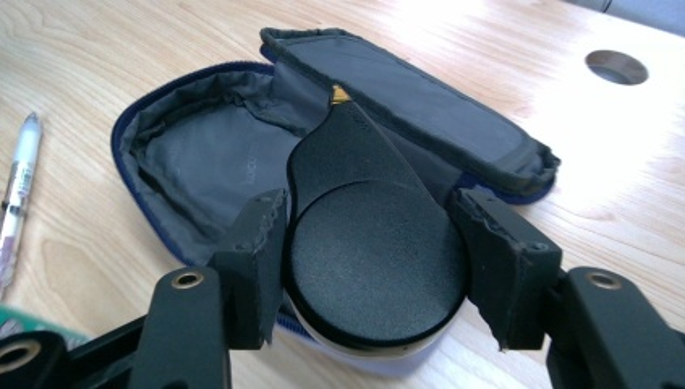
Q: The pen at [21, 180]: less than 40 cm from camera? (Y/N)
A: Y
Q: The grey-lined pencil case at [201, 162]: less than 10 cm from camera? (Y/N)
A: N
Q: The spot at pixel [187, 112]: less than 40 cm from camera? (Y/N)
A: Y
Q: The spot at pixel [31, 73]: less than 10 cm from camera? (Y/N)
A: N
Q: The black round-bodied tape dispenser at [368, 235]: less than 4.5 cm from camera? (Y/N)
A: N
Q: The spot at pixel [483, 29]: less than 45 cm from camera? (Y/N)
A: Y
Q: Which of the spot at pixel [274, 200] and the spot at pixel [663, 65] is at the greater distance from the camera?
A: The spot at pixel [663, 65]
